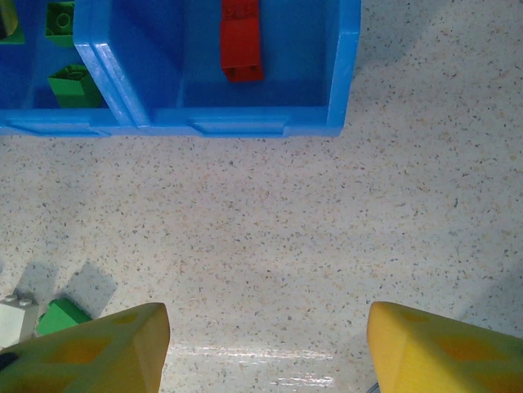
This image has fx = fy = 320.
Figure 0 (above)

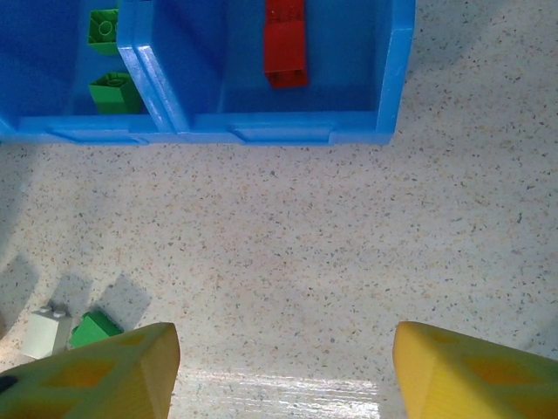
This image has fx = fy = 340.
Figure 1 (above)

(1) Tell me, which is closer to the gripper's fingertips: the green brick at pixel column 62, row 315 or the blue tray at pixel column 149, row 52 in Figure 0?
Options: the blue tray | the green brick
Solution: the blue tray
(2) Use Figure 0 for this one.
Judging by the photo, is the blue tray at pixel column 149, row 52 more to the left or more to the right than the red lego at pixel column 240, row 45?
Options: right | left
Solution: left
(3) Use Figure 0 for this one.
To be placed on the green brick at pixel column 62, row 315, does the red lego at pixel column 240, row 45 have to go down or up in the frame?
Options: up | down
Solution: down
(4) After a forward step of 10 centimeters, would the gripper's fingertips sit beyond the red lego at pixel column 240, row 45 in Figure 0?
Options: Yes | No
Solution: No
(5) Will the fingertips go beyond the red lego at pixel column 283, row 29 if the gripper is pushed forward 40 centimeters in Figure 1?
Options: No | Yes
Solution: Yes
